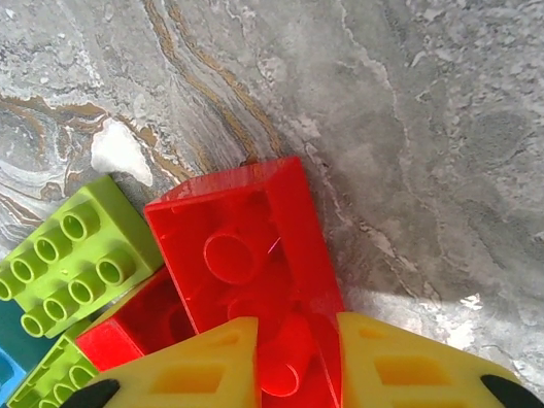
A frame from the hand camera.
gap fingertips the red lego @ 237,232: 3.0cm.
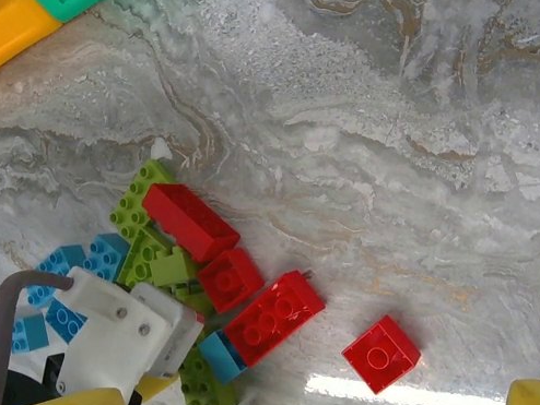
gap fingertips the adjoining orange plastic bin @ 4,21: 38.7cm.
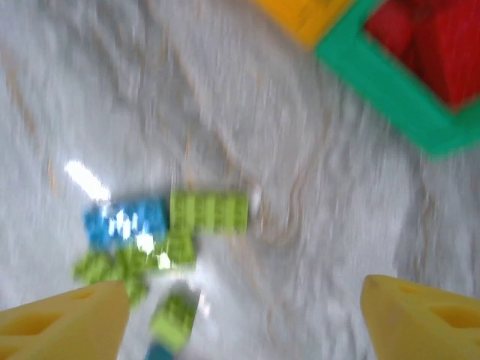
gap fingertips the red lego @ 447,37: 19.2cm.
